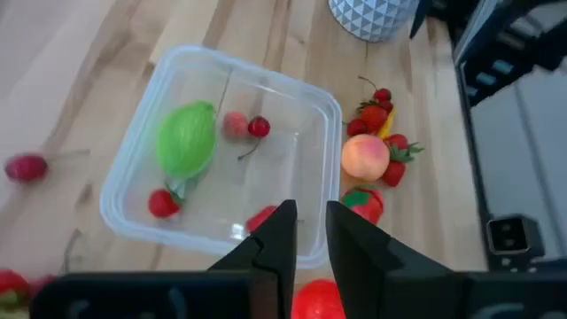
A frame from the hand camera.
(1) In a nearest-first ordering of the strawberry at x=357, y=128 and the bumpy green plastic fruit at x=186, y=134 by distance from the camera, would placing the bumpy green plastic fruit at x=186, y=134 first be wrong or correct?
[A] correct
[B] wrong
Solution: A
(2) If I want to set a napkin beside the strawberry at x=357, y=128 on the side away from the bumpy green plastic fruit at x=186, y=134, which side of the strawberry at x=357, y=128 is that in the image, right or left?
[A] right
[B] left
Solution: A
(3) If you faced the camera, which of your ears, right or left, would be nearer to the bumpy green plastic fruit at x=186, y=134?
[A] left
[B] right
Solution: B
